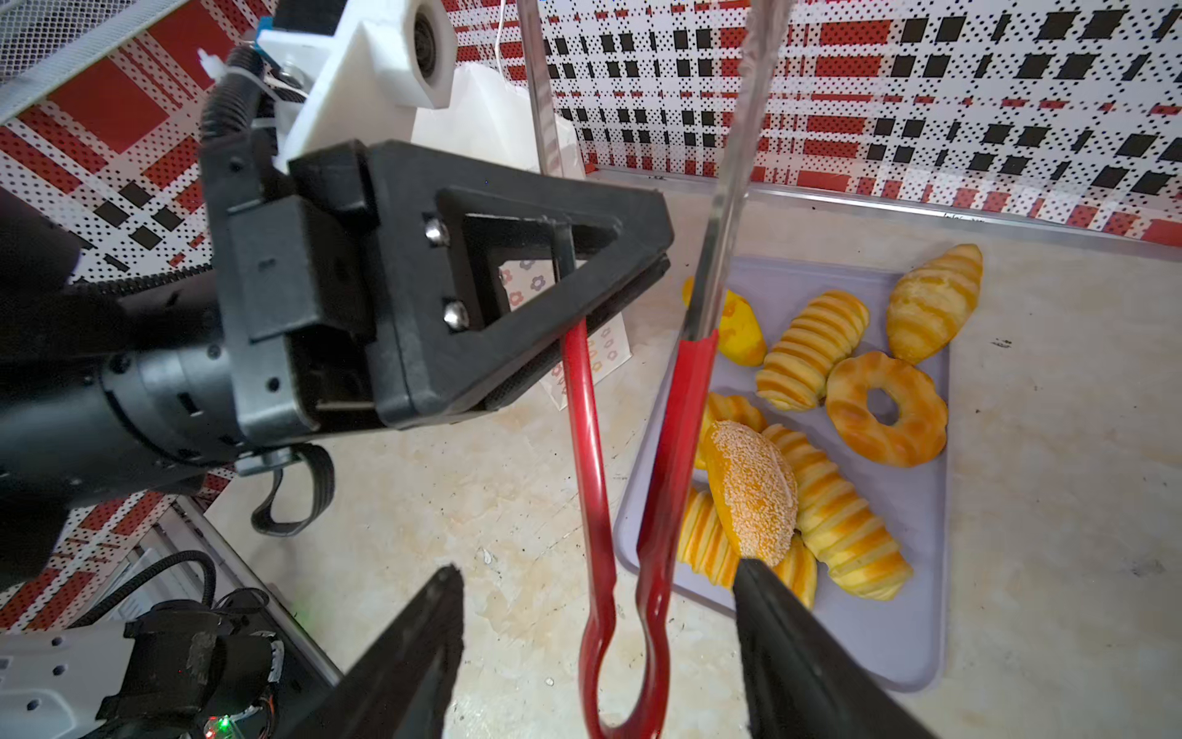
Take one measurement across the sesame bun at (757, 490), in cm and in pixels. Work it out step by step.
Real span ≈ 6.5 cm
Edge pixels: (714, 501), (794, 481)
Span in pixels = sqrt((794 - 714)^2 + (501 - 481)^2) = 82 px
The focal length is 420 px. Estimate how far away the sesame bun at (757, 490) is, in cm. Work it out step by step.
Depth = focal length * real span / span in pixels = 420 * 6.5 / 82 = 33.3 cm
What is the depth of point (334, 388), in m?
0.094
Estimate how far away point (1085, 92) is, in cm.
39.8
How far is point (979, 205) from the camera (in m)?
0.511
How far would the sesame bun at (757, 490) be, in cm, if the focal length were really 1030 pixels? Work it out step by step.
Depth = focal length * real span / span in pixels = 1030 * 6.5 / 82 = 81.6 cm
